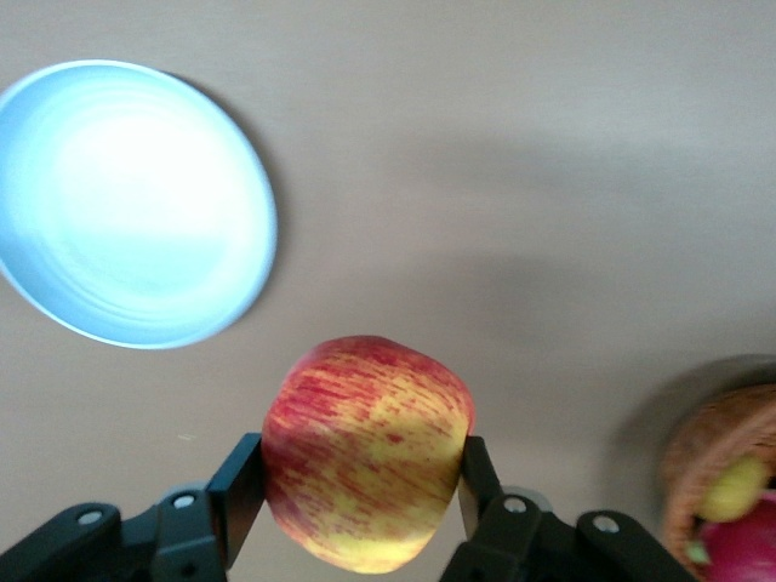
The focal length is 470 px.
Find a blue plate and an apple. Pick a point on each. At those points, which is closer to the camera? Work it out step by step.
Blue plate: at (138, 218), depth ≈ 34.3 cm
Apple: at (370, 421), depth ≈ 13.2 cm
Compare the depths: 13.2 < 34.3
Closer to the camera: apple
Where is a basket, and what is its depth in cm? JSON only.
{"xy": [734, 424], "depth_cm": 38.2}
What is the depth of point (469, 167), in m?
0.351
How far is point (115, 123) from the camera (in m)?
0.319
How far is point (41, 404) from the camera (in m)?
0.399
